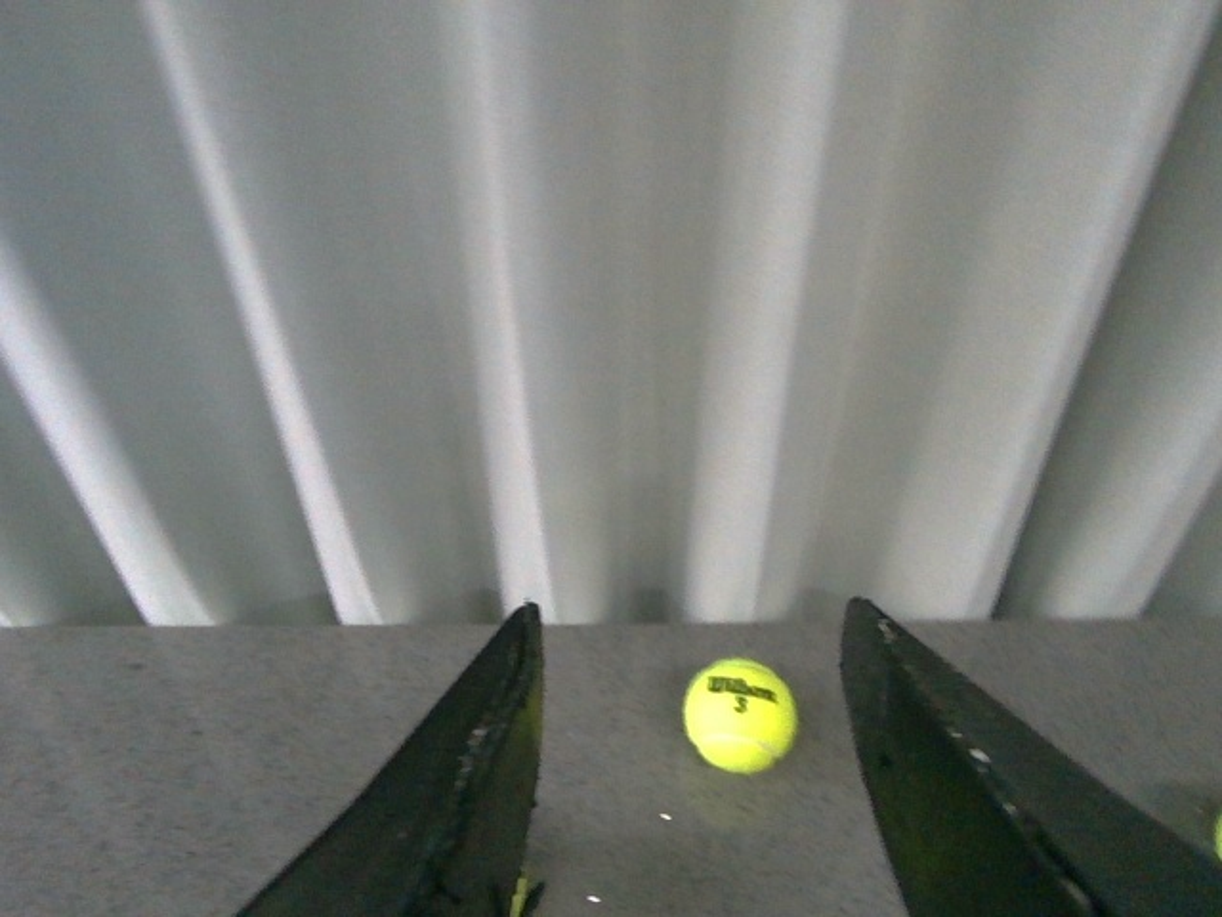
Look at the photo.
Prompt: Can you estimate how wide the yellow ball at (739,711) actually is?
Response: 0.072 metres

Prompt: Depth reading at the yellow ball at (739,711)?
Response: 0.470 metres

